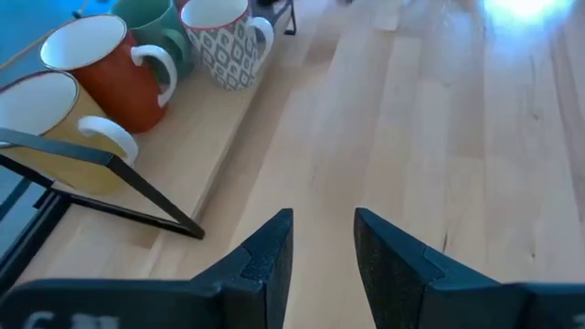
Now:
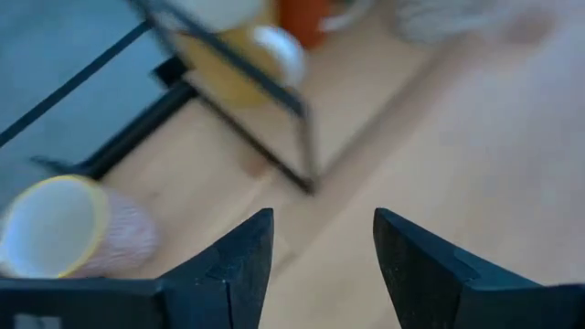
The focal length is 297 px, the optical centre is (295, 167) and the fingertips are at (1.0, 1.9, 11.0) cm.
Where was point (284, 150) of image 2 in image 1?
[159, 209]
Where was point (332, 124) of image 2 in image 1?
[186, 184]
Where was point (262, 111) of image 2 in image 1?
[122, 190]
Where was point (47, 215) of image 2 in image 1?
out of view
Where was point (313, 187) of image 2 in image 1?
[202, 233]
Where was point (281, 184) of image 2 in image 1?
[173, 241]
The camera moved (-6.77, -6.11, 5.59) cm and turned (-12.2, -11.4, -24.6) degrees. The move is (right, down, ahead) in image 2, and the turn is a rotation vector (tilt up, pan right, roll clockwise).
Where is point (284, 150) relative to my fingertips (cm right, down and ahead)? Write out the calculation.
Same point in image 1: (159, 209)
Lens distortion: small
Without the rotation = (159, 209) rotated by (12.2, 11.4, 24.6) degrees = (231, 102)
Shift in x = 231 − 284 = -53 px
Pixels from centre = 231 − 295 = -64 px
Depth = (focal length × move right − pixels from centre × move ahead) ÷ shift = (297 × (-6.77) − (-64) × 5.59) ÷ (-53) = (-2010.69 − (-357.76)) ÷ (-53) = -1652.93 ÷ (-53) = 31.2 cm
Right of the camera = (x − centre x) × depth ÷ focal length = (284 − 295) × 31.2 ÷ 297 = -1.2 cm
Down from the camera = (y − centre y) × depth ÷ focal length = (150 − 167) × 31.2 ÷ 297 = -1.8 cm
Offset = (right, down, depth) − fingertips = (-1.2, -1.8, 31.2) − (1.0, 1.9, 11.0) = (-2.2, -3.7, 20.2) cm
Is that point where the fingertips would close? no
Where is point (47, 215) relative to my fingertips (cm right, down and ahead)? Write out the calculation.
Same point in image 1: out of view, so can't triangulate
Estimated depth ≈ 23.0 cm
Right of the camera ≈ -19.5 cm
Down from the camera ≈ 3.8 cm
Offset = (right, down, depth) − fingertips = (-19.5, 3.8, 23.0) − (1.0, 1.9, 11.0) = (-20.5, 1.9, 12.0) cm
Is that point where the fingertips would close? no
